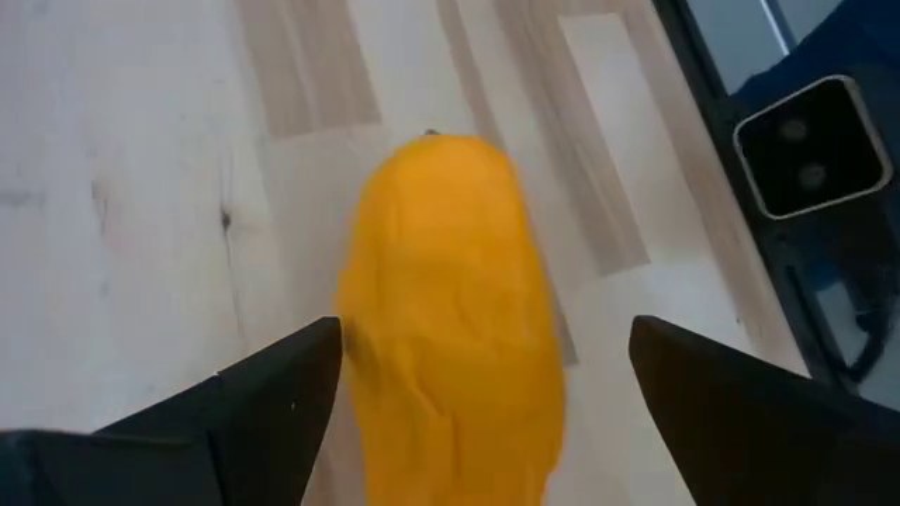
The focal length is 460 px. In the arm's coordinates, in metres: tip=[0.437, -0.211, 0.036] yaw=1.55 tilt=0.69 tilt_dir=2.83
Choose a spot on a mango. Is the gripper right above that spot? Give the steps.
Mango: pixel (453, 304)
Spot straight below the gripper: (495, 337)
Offset right in the image ≈ -0.011 m
Offset up in the image ≈ 0.008 m
Image right, in the arm's axes = (cos(yaw), sin(yaw)) = (cos(1.55), sin(1.55)) = (0.021, 1.000)
Image up, in the arm's axes = (-sin(yaw), cos(yaw)) = (-1.000, 0.021)
Move = offset right * image right + offset up * image up = -0.011 * (0.021, 1.000) + 0.008 * (-1.000, 0.021) = (-0.008, -0.011) m
Goal = tip + move = (0.437, -0.211) + (-0.008, -0.011) = (0.429, -0.222) m
Length of the move = sqrt((-0.008)^2 + (-0.011)^2) = 0.014 m
Lined up (within 0.02 m)? 0.014 < 0.02, so yes
